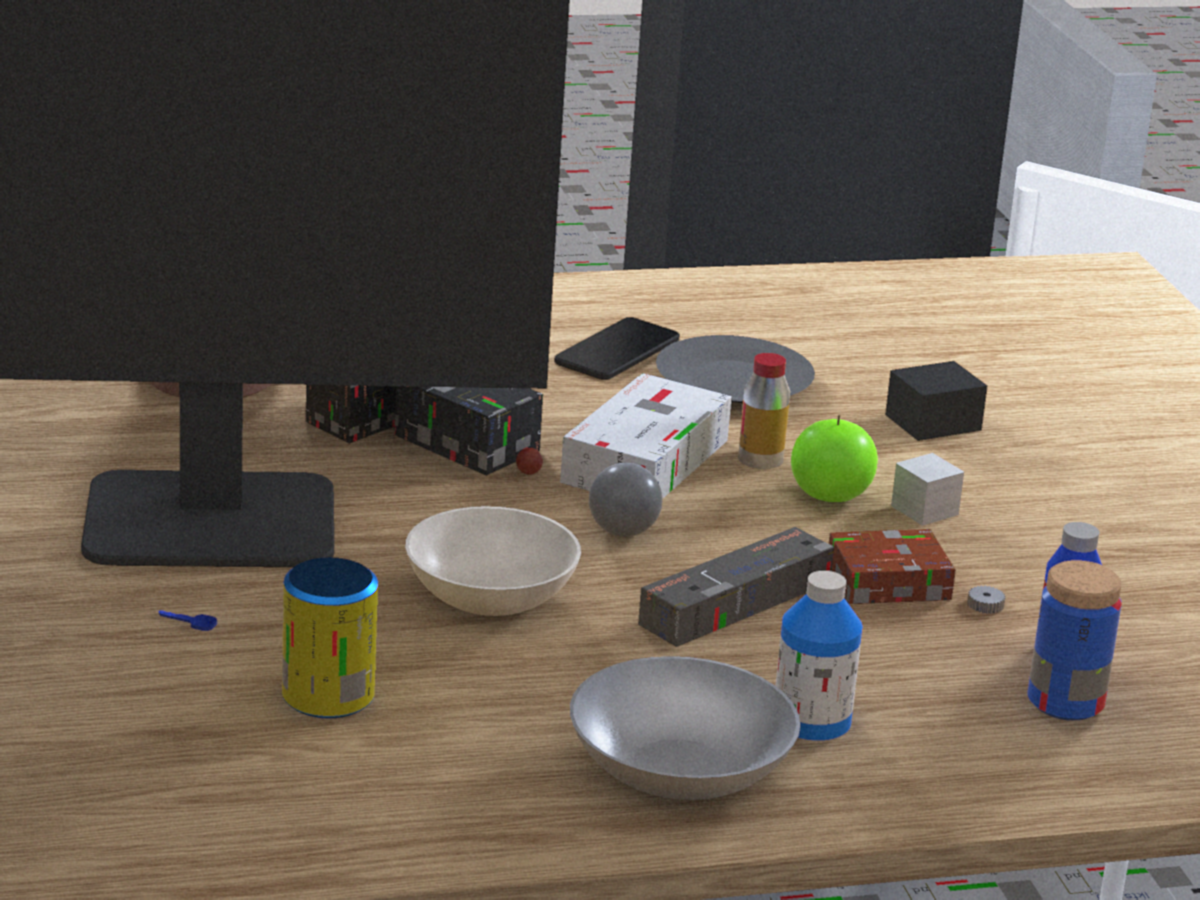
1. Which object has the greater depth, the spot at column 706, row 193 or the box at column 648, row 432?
The spot at column 706, row 193
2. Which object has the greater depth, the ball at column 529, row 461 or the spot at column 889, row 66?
The spot at column 889, row 66
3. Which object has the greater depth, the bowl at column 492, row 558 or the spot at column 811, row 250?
The spot at column 811, row 250
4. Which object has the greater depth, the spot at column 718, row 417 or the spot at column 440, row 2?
The spot at column 718, row 417
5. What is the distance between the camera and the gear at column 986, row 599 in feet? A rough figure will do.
~8 ft
